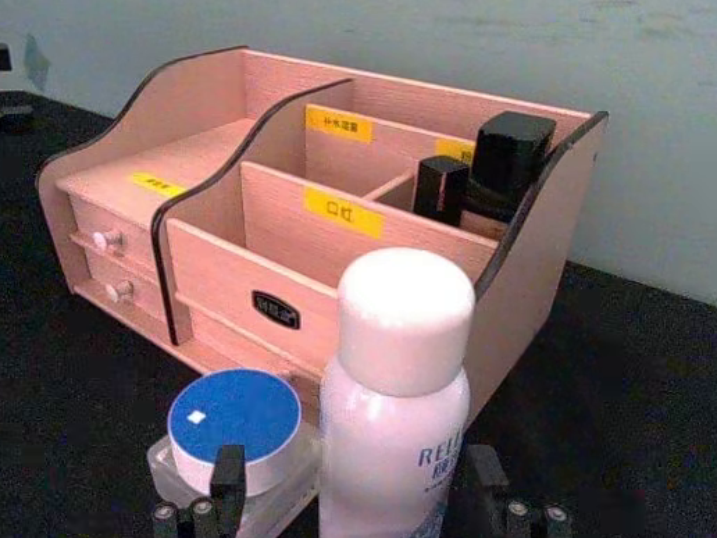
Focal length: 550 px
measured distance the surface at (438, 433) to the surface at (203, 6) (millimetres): 541
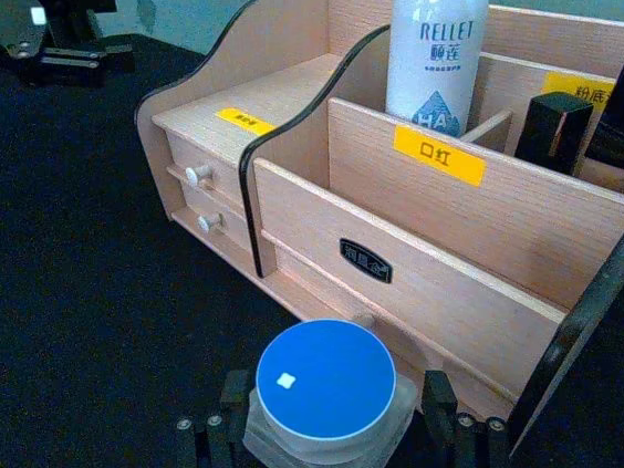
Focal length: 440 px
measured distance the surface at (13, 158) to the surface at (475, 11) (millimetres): 442
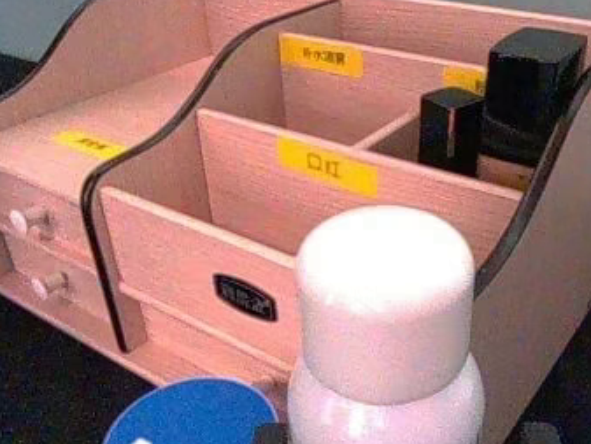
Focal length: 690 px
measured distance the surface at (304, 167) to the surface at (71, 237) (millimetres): 120
